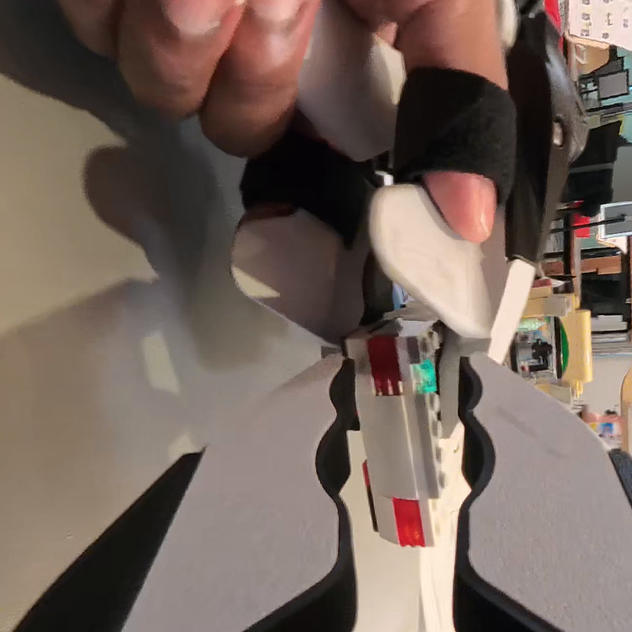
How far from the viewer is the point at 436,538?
0.471 ft

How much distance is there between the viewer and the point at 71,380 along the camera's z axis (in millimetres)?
155

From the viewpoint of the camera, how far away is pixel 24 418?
0.470 feet

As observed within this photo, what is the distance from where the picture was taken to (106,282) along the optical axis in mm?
168

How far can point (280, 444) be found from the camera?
0.096 meters

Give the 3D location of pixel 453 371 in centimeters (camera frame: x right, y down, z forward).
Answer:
(4.1, 1.7, 15.0)

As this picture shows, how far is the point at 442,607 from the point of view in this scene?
35.0cm

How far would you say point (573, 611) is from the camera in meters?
0.057

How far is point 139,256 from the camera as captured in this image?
179 mm

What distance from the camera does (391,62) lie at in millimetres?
157
